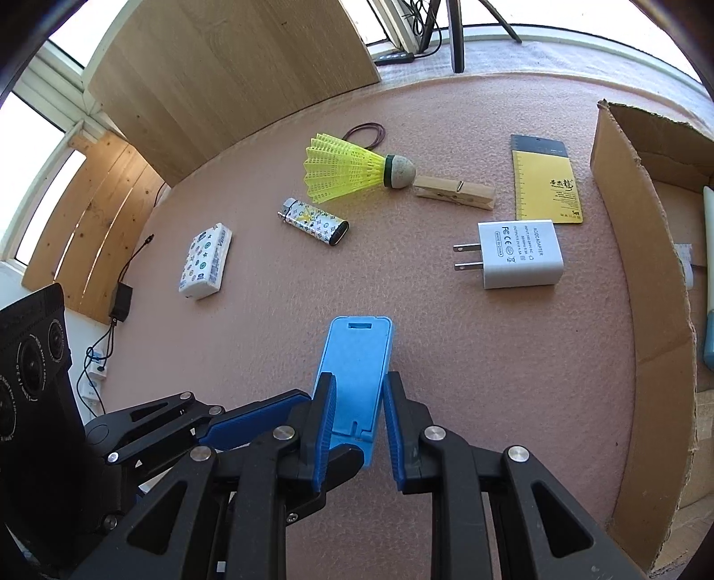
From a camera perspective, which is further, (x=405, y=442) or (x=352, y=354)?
(x=352, y=354)

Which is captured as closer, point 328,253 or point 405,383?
point 405,383

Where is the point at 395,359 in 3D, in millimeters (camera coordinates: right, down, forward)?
(22, 29, 161)

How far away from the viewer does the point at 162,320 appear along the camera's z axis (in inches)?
12.09

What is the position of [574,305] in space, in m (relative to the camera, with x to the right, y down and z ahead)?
(0.125, -0.003, 0.123)

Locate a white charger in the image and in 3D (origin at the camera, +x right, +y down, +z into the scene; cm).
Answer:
[518,254], at (8.4, -2.9, 12.6)

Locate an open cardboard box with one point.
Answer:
(643, 277)

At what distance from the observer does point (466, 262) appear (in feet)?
0.528

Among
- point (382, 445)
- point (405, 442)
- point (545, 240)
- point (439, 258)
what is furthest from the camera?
point (439, 258)

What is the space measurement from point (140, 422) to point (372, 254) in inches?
7.09

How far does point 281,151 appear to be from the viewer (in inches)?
12.28

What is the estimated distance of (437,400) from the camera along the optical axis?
0.142m

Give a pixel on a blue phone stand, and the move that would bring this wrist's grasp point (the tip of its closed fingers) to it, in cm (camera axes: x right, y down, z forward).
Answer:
(355, 362), offset (-0.3, -1.1, 0.6)

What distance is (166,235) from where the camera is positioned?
0.407 m

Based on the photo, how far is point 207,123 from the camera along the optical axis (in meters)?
0.370

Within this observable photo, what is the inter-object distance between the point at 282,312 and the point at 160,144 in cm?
56.0

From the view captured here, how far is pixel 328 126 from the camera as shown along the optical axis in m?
0.287

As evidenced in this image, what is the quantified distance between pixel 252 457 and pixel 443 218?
0.178 meters

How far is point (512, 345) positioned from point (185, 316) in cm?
32.3

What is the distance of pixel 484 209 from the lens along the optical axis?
16.7cm
